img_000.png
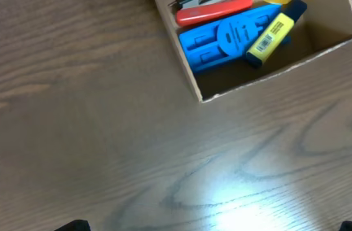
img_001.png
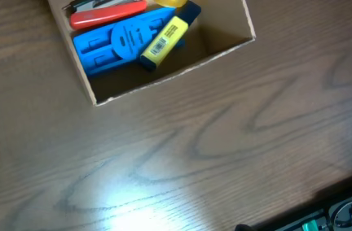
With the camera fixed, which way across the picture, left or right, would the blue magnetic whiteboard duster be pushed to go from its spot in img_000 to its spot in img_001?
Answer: left
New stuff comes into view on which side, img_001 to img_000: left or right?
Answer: left
